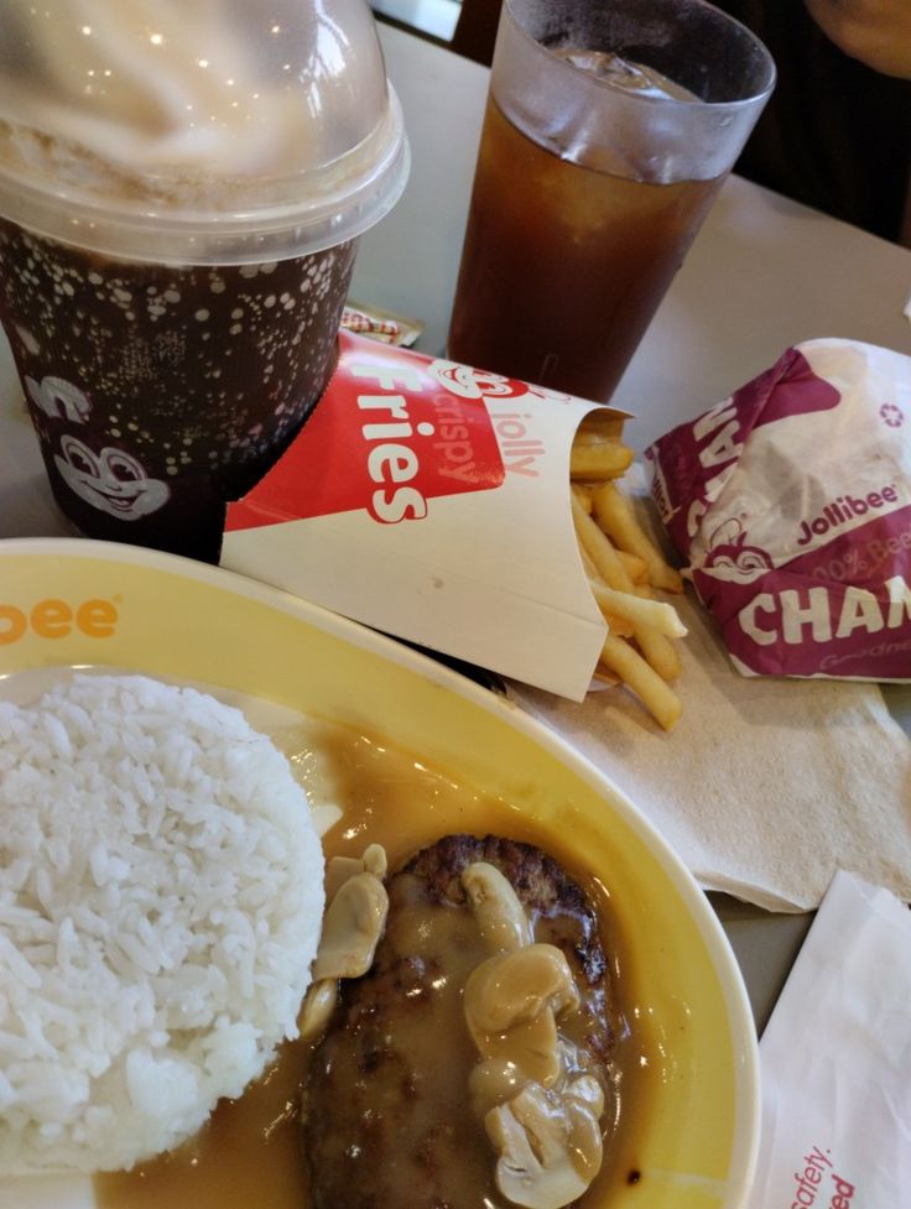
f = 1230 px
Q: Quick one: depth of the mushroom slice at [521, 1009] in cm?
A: It's roughly 27.8 cm from the lens.
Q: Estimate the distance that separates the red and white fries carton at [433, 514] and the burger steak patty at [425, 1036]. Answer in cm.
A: Estimated: 13.1 cm.
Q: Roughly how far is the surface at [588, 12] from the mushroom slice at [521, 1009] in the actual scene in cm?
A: My estimate is 29.4 cm.
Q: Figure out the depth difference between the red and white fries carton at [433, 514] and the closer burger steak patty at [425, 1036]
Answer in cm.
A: by 5.0 cm
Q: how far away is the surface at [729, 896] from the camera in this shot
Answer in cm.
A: The surface at [729, 896] sits about 32.3 cm away.
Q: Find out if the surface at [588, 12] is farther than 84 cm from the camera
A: no
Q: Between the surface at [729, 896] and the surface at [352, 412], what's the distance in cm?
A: About 16.4 cm, straight-line.
